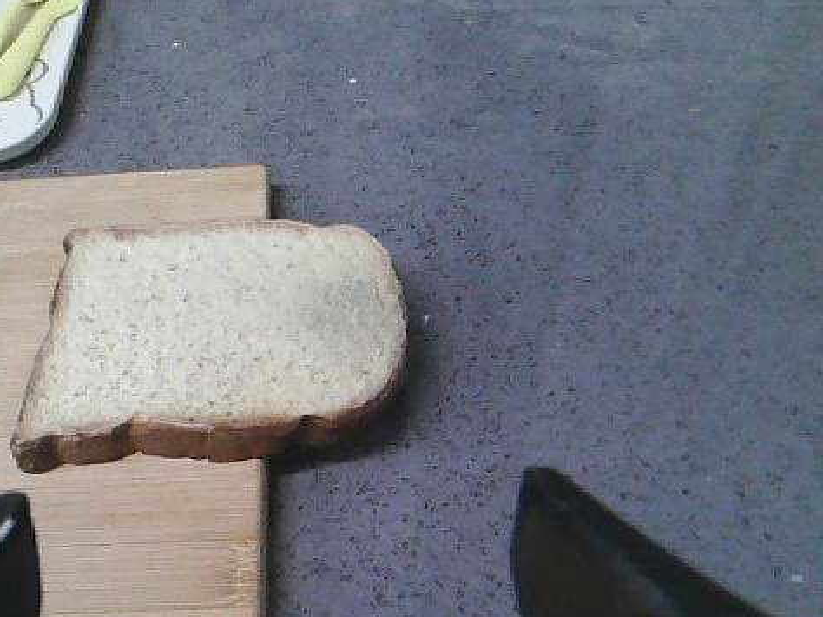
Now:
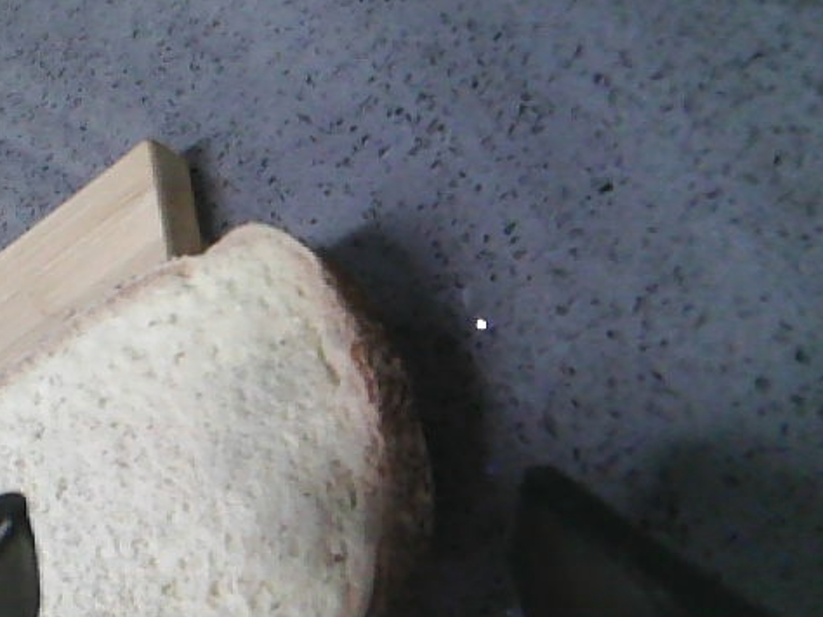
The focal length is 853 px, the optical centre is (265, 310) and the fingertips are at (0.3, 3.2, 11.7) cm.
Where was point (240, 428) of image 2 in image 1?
[323, 307]
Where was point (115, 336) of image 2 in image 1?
[246, 242]
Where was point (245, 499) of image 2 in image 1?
[319, 336]
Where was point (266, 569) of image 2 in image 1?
[324, 366]
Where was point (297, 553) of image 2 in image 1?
[344, 364]
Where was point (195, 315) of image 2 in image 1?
[305, 251]
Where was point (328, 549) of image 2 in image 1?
[362, 367]
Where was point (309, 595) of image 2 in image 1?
[347, 381]
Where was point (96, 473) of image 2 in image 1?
[217, 298]
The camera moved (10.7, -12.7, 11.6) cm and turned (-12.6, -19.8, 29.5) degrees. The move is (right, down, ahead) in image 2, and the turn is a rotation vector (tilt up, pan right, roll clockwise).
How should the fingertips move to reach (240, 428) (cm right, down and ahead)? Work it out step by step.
Match in image 1: (323, 307)
Lens distortion: small
With the camera's turn undone = (323, 307) rotated by (12.6, 19.8, -29.5) degrees = (571, 1)
Shift in y = 1 − 428 = -427 px
Pixels from centre = 1 − 310 = -309 px
Depth = (focal length × move down − pixels from centre × move ahead) / shift = (853 × (-12.7) − (-309) × 11.6) / (-427) = (-10833.1 − (-3584.4)) / (-427) = -7248.7 / (-427) = 17.0 cm
Right of the camera = (x − centre x) × depth / focal length = (240 − 265) × 17.0 / 853 = -0.5 cm
Down from the camera = (y − centre y) × depth / focal length = (428 − 310) × 17.0 / 853 = 2.4 cm
Offset = (right, down, depth) − fingertips = (-0.5, 2.4, 17.0) − (0.3, 3.2, 11.7) = (-0.8, -0.8, 5.3) cm
Between the fingers? no
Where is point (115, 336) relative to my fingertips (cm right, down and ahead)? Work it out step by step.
Match in image 1: (246, 242)
Lens distortion: small
With the camera's turn undone = (246, 242) rotated by (12.6, 19.8, -29.5) degrees = (458, -13)
Shift in y = -13 − 336 = -349 px
Pixels from centre = -13 − 310 = -323 px
Depth = (focal length × move down − pixels from centre × move ahead) / shift = (853 × (-12.7) − (-323) × 11.6) / (-349) = (-10833.1 − (-3746.8)) / (-349) = -7086.3 / (-349) = 20.3 cm
Right of the camera = (x − centre x) × depth / focal length = (115 − 265) × 20.3 / 853 = -3.6 cm
Down from the camera = (y − centre y) × depth / focal length = (336 − 310) × 20.3 / 853 = 0.6 cm
Offset = (right, down, depth) − fingertips = (-3.6, 0.6, 20.3) − (0.3, 3.2, 11.7) = (-3.9, -2.6, 8.6) cm
Between the fingers? no
